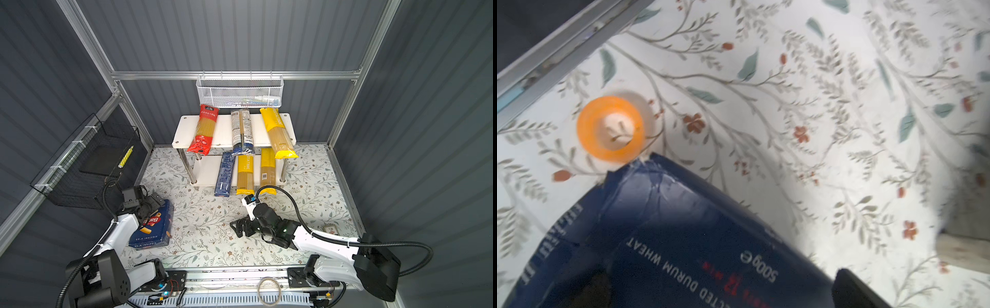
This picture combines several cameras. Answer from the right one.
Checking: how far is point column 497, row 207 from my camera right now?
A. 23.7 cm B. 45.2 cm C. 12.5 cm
C.
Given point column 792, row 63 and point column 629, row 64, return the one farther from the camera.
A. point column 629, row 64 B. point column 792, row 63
B.
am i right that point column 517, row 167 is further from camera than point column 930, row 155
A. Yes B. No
B.
